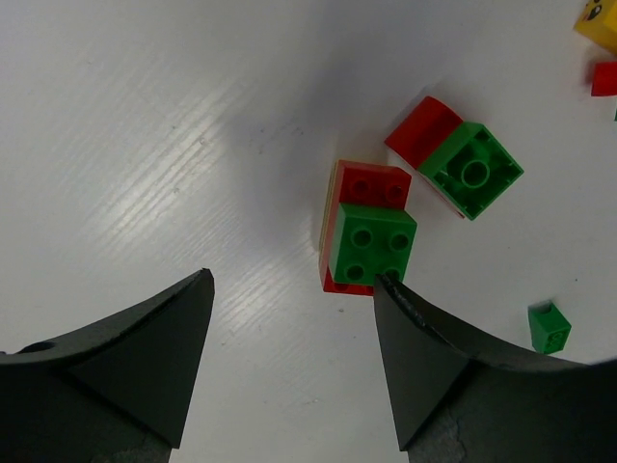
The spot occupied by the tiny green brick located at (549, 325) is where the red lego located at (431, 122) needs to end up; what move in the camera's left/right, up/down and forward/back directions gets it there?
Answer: 0.093m right, 0.111m down, 0.053m forward
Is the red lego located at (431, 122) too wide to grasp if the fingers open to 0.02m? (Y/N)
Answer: Y
